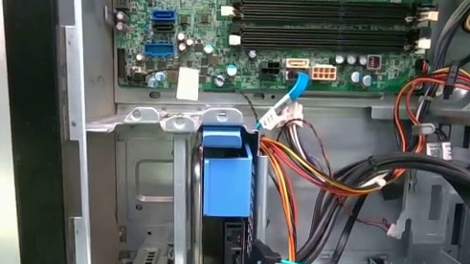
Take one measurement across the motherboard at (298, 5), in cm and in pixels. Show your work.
True size ~ 24.3 cm
Opposite edges: (113, 4), (432, 7)
Size in pixels = sqrt((432 - 113)**2 + (7 - 4)**2) = 319 px
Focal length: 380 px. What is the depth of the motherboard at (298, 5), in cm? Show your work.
Depth = focal length * true size / size in pixels = 380 * 24.3 / 319 = 28.9 cm
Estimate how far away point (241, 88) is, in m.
0.307
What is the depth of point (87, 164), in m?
0.161
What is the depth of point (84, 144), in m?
0.157
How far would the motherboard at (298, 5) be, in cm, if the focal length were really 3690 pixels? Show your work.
Depth = focal length * true size / size in pixels = 3690 * 24.3 / 319 = 281.1 cm
